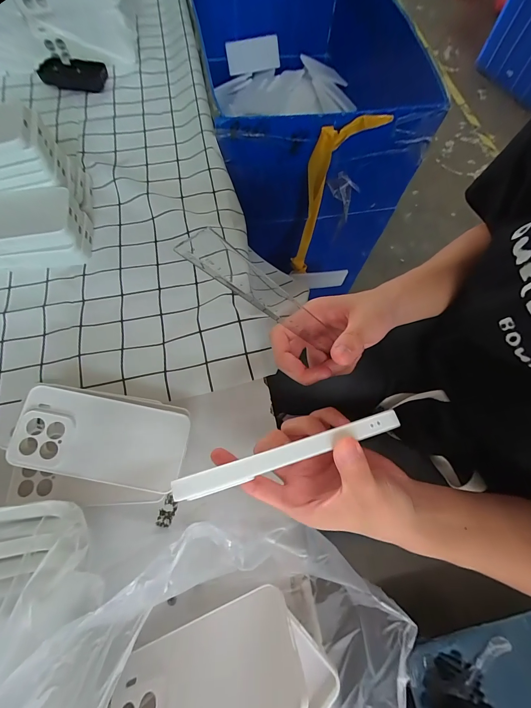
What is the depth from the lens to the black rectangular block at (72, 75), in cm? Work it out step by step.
Edges: (36, 70), (107, 78)
True size across the line of sight ≈ 12.8 cm
Size in pixels = √((107 - 36)² + (78 - 70)²) = 71 px
Focal length ≈ 300 px
Distance = focal length × true size / size in pixels = 300 × 12.8 / 71 = 54.1 cm
